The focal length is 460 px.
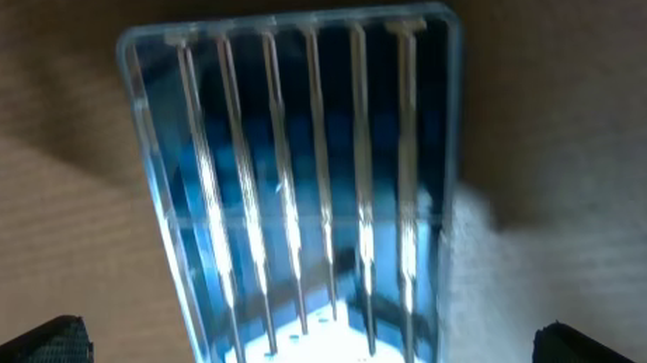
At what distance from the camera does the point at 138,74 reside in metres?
0.103

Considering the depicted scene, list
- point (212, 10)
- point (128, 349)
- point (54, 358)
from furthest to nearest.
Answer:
point (128, 349)
point (212, 10)
point (54, 358)

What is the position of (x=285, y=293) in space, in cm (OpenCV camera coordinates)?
(-1.1, 3.2, 12.8)

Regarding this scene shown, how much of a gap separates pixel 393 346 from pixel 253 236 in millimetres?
54

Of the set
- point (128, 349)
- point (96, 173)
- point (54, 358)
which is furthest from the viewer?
point (128, 349)

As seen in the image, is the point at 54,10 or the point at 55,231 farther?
the point at 55,231

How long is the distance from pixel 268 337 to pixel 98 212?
0.204 ft

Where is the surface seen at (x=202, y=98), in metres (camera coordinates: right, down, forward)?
(-0.028, -0.019, 0.104)

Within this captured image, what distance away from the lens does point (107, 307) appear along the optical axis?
0.478ft

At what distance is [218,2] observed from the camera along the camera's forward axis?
103 millimetres

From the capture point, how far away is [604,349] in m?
0.081

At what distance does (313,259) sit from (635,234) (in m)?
0.082

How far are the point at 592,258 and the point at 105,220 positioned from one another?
0.135m

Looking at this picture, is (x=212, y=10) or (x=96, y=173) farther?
(x=96, y=173)

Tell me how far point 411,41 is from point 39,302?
0.467 ft

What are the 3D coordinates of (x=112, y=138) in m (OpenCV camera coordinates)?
(-0.056, -0.012, 0.120)

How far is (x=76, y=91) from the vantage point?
11.6 centimetres

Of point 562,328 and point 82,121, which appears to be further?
point 82,121

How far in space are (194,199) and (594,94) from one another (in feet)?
0.322

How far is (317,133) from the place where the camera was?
10.6cm

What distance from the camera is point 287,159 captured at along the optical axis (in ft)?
0.358

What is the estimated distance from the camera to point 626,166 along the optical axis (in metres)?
0.110

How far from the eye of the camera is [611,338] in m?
0.131
